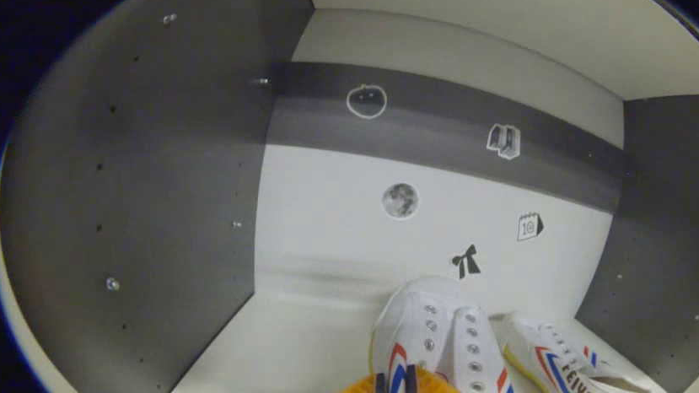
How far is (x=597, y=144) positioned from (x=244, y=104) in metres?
0.475

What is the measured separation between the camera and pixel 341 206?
32.5 cm

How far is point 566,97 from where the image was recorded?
279 mm

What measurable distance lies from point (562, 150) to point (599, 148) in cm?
8.4

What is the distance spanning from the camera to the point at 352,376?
209mm

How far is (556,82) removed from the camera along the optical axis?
0.279 meters

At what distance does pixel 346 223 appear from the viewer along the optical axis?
0.327 m

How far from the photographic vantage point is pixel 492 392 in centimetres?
9.5

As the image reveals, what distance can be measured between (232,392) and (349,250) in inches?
9.14

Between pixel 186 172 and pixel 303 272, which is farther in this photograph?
pixel 303 272

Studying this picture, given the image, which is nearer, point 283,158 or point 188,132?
point 188,132

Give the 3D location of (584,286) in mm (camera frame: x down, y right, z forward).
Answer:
(157, 392, 300)

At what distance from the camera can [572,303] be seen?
1.003ft

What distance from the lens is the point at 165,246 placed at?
16.1 centimetres

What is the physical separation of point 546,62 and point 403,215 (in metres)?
0.348

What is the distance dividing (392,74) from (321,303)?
1.153ft

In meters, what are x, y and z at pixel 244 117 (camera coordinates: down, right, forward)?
(-0.092, -0.107, 0.247)

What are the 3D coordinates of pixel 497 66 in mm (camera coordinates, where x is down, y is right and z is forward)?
(-212, 187, 288)

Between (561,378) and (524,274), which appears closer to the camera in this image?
(561,378)

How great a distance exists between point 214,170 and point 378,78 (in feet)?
0.720

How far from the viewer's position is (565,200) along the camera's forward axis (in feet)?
0.966
